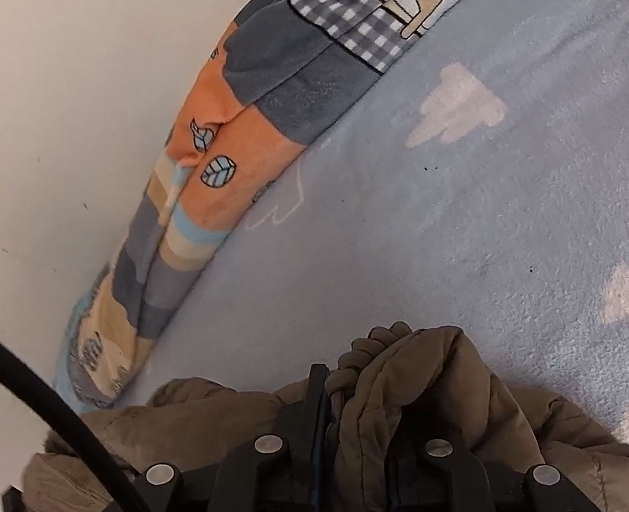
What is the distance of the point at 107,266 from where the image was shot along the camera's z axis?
0.967m

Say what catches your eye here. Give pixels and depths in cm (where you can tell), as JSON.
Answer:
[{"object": "patchwork quilt roll", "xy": [264, 105], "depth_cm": 37.2}, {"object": "gathered cuff", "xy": [368, 348]}]

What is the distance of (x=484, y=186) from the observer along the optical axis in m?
0.208

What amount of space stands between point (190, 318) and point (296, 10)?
455mm

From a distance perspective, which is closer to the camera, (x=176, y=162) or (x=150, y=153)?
(x=176, y=162)

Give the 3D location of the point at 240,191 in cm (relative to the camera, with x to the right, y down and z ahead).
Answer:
(-9.3, -8.0, 43.2)

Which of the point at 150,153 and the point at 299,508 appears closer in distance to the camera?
the point at 299,508

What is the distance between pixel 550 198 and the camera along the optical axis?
16.5 cm

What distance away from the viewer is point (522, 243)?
0.172m

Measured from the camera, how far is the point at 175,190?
1.527 feet

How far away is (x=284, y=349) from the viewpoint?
1.030ft

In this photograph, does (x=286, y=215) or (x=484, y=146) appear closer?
(x=484, y=146)

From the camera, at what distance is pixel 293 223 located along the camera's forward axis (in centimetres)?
37.7

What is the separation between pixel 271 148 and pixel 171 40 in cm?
54.3

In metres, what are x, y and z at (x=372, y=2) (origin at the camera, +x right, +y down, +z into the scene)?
(0.049, -0.247, 0.275)

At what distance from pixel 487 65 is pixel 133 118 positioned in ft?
2.747

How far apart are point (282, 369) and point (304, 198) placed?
0.588 ft

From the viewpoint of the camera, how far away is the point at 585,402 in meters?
0.113
